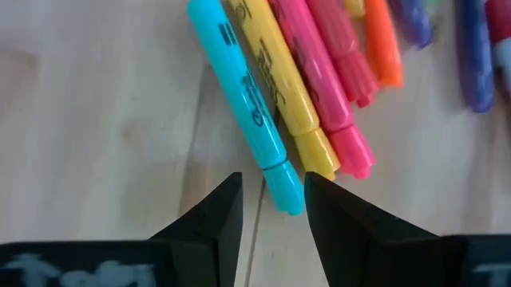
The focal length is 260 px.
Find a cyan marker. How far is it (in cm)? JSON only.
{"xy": [248, 104], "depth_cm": 12.8}
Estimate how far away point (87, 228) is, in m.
0.14
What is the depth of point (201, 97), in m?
0.14
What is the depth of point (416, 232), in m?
0.06
